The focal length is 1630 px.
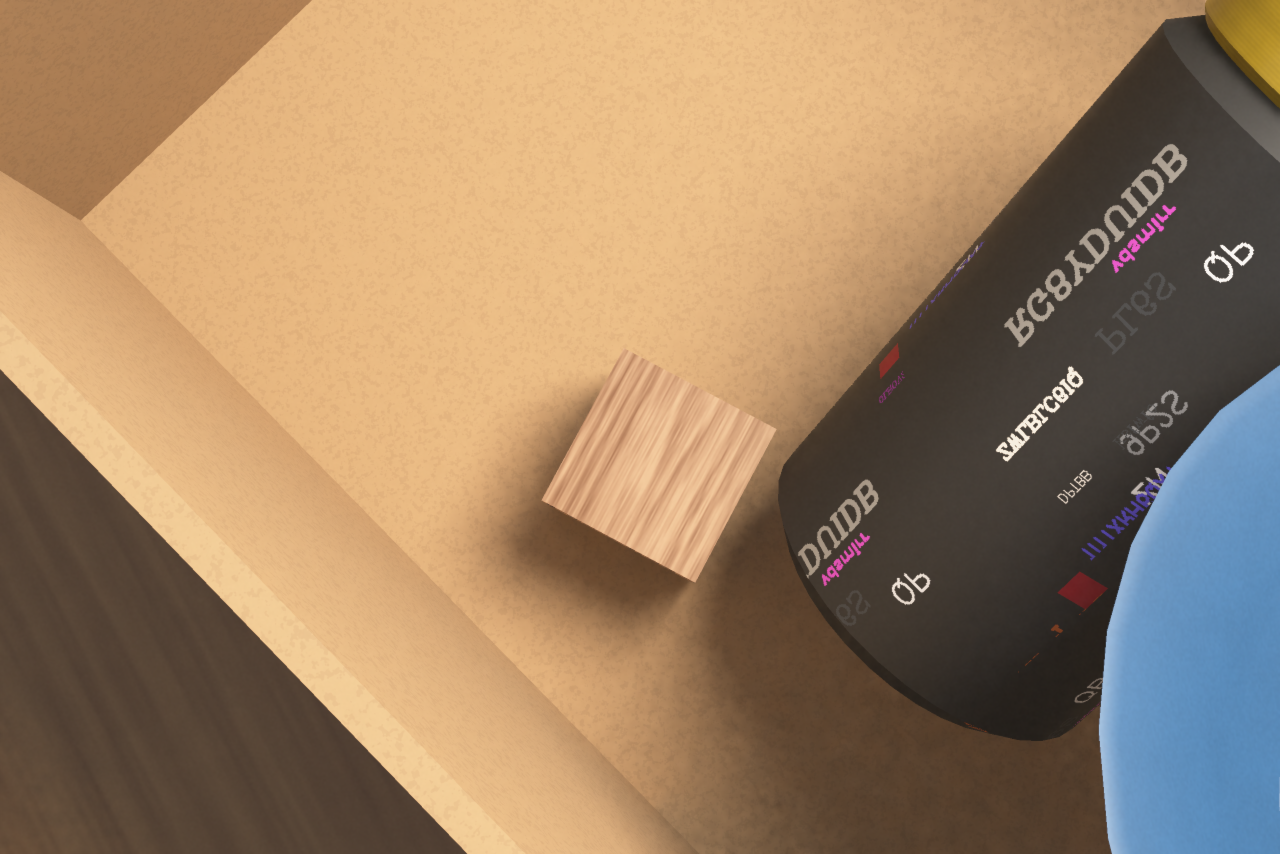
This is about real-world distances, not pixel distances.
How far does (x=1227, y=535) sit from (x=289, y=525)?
151 millimetres

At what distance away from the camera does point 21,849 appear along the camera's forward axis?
15.07 inches

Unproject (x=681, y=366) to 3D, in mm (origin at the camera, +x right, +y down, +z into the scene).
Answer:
(10, -14, 389)

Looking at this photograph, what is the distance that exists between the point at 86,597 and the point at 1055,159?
0.799ft

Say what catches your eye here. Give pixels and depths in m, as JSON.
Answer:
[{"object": "cube", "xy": [659, 465], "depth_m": 0.350}]

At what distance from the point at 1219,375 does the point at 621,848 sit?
0.131 metres

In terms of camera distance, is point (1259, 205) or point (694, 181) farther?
point (694, 181)

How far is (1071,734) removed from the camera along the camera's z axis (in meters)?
0.381

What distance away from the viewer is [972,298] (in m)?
0.303

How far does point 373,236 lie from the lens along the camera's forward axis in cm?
39.2

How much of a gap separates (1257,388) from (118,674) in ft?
0.872

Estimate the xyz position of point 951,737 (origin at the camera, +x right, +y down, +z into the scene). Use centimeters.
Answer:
(7.3, 7.3, 38.1)

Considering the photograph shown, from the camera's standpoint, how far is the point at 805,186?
0.393 meters

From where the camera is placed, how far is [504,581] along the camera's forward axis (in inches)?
15.15

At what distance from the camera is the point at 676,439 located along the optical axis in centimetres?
35.0

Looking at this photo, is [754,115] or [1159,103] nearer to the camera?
[1159,103]

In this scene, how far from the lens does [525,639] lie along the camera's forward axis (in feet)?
1.258

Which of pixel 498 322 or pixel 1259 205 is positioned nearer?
pixel 1259 205
